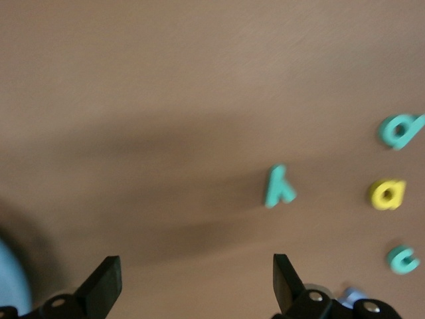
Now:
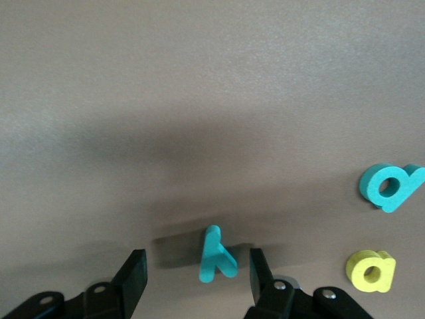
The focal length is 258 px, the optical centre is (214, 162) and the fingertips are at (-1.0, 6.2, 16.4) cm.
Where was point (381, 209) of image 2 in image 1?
[394, 147]
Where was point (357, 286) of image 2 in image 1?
[375, 206]
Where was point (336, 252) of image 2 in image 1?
[361, 182]
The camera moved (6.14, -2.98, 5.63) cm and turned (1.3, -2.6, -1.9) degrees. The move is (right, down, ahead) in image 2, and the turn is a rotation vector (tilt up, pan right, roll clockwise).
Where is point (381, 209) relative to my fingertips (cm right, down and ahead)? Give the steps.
Match in image 1: (394, 147)
Lens distortion: small
Without the rotation = (394, 147) rotated by (-1.3, 2.6, 1.9) degrees = (412, 159)
Disparity in y = 159 - 209 = -50 px
Pixels from centre = 159 - 162 = -3 px
Depth = (focal length × move down - pixels from centre × move ahead) / disparity = (258 × (-2.98) - (-3) × 5.63) / (-50) = (-768.84 - (-16.89)) / (-50) = -751.95 / (-50) = 15.0 cm
Right of the camera = (x - centre x) × depth / focal length = (381 - 214) × 15.0 / 258 = 9.7 cm
Down from the camera = (y - centre y) × depth / focal length = (209 - 162) × 15.0 / 258 = 2.7 cm
From the fingertips = (right, down, depth) - fingertips = (9.7, 2.7, 15.0) - (-1.0, 6.2, 16.4) = (10.7, -3.5, -1.4) cm
Is that point where the fingertips would close? no
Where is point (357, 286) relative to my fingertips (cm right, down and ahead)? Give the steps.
Match in image 1: (375, 206)
Lens distortion: small
Without the rotation = (375, 206) rotated by (-1.3, 2.6, 1.9) degrees = (391, 219)
Disparity in y = 219 - 286 = -67 px
Pixels from centre = 219 - 162 = 57 px
Depth = (focal length × move down - pixels from centre × move ahead) / disparity = (258 × (-2.98) - 57 × 5.63) / (-67) = (-768.84 - 320.91) / (-67) = -1089.75 / (-67) = 16.3 cm
Right of the camera = (x - centre x) × depth / focal length = (357 - 214) × 16.3 / 258 = 9.0 cm
Down from the camera = (y - centre y) × depth / focal length = (286 - 162) × 16.3 / 258 = 7.8 cm
From the fingertips = (right, down, depth) - fingertips = (9.0, 7.8, 16.3) - (-1.0, 6.2, 16.4) = (10.0, 1.6, -0.1) cm
Is that point where the fingertips would close? no
